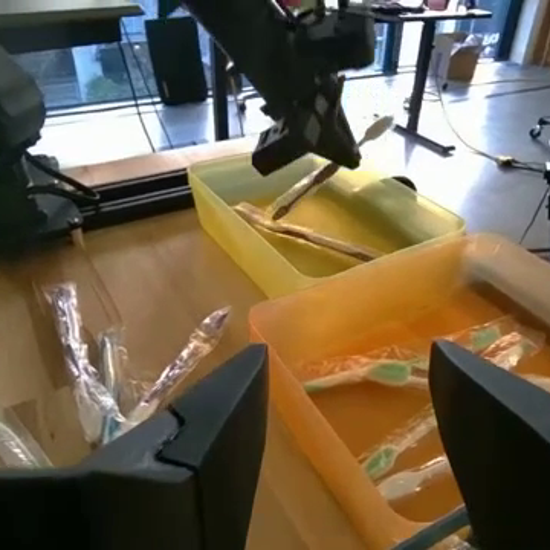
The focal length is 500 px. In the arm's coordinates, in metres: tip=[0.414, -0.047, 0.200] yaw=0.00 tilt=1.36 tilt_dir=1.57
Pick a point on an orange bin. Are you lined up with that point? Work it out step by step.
Orange bin: pixel (512, 431)
Spot straight below the gripper: below the picture
Error right in the picture ≈ 0.019 m
Error up in the picture ≈ -0.034 m (as if seen from straight overhead; perspective puts the point's pixel above the landing spot)
Picture right, in the arm's axes = (cos(yaw), sin(yaw)) = (cos(0.00), sin(0.00)) = (1.000, 0.000)
Picture up, in the arm's axes = (-sin(yaw), cos(yaw)) = (0.000, 1.000)
Move = error right × picture right + error up × picture up = 0.019 × (1.000, 0.000) + (-0.034) × (0.000, 1.000) = (0.019, -0.034) m
Goal = tip + move = (0.414, -0.047) + (0.019, -0.034) = (0.433, -0.081) m
Length of the move = √(0.019² + (-0.034)²) = 0.039 m
Lined up (within 0.02 m)? 0.039 ≥ 0.02, so no
